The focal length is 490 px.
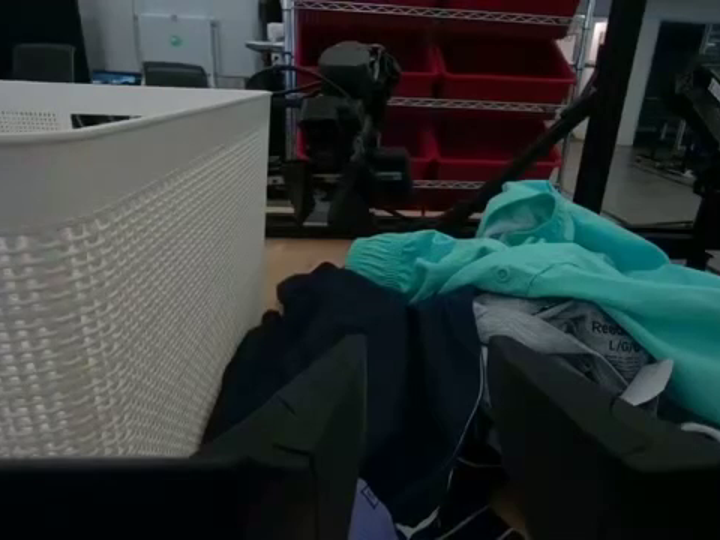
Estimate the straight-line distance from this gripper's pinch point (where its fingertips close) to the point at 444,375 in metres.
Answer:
0.164

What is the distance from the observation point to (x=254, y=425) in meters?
0.067

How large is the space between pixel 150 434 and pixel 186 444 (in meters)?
0.060

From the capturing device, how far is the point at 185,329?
24.2cm

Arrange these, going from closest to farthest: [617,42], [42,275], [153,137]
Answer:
[42,275] → [153,137] → [617,42]

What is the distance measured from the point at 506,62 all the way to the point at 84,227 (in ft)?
6.613

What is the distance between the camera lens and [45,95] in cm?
45.7

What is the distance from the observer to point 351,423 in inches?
3.28

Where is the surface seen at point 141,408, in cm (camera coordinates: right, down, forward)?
(-8.5, 5.4, 19.2)

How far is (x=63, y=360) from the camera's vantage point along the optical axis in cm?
14.8

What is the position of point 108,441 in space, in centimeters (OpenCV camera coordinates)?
(-8.7, 5.9, 17.1)

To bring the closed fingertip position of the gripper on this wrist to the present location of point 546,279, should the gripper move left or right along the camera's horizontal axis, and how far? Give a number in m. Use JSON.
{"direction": "right", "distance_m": 0.095}

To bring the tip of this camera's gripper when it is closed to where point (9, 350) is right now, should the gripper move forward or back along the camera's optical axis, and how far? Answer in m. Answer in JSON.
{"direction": "forward", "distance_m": 0.031}

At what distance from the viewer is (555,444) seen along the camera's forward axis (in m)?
0.071

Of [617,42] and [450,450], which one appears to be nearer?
[450,450]

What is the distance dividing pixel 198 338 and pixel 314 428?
0.709ft

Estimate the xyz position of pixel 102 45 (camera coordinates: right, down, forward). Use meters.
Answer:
(-2.127, -1.858, 4.125)

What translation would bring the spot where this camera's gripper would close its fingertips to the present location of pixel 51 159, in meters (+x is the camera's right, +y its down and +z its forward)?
(-0.094, -0.048, 0.018)

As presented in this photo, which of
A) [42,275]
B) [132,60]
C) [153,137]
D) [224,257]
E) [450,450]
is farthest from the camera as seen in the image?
[132,60]

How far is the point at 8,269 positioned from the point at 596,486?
0.144 metres

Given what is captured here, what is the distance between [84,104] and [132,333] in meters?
0.376

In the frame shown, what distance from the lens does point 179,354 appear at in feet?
0.768

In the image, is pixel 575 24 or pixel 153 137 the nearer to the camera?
pixel 153 137

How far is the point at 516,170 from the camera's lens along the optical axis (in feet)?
2.308

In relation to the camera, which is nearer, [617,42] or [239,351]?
[239,351]

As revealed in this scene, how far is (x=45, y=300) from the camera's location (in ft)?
0.452

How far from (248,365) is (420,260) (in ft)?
0.477
